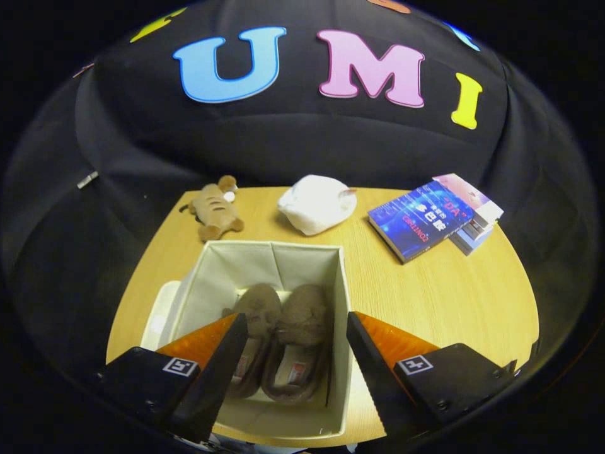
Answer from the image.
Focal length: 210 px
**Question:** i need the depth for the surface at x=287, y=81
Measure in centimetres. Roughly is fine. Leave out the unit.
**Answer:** 43

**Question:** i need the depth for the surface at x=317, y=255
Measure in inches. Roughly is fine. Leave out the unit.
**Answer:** 11

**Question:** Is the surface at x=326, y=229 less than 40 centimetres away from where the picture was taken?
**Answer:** no

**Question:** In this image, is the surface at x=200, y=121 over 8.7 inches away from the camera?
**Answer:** yes

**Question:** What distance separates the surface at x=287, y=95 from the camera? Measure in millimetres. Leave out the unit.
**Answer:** 465

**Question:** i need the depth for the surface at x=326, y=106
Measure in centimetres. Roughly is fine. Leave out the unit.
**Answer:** 50

